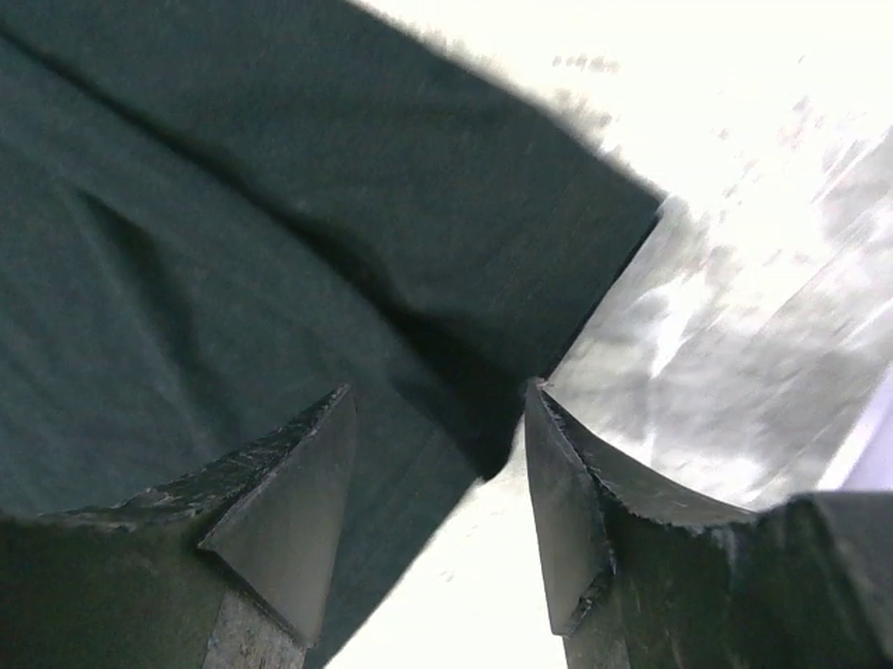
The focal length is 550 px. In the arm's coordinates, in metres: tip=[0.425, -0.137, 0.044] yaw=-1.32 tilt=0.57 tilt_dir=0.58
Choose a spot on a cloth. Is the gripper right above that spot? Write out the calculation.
Cloth: pixel (279, 237)
Where the gripper would land: (455, 368)
Gap right in the image ≈ -0.050 m
Gap up in the image ≈ 0.041 m
Image right, in the arm's axes = (cos(yaw), sin(yaw)) = (cos(-1.32), sin(-1.32)) = (0.248, -0.969)
Image up, in the arm's axes = (-sin(yaw), cos(yaw)) = (0.969, 0.248)
Move = gap right · image right + gap up · image up = -0.050 · (0.248, -0.969) + 0.041 · (0.969, 0.248) = (0.027, 0.059) m
Goal = tip + move = (0.425, -0.137) + (0.027, 0.059) = (0.452, -0.078) m
Length of the move = √(0.027² + 0.059²) = 0.065 m
Lined up (within 0.02 m)? 0.065 ≥ 0.02, so no
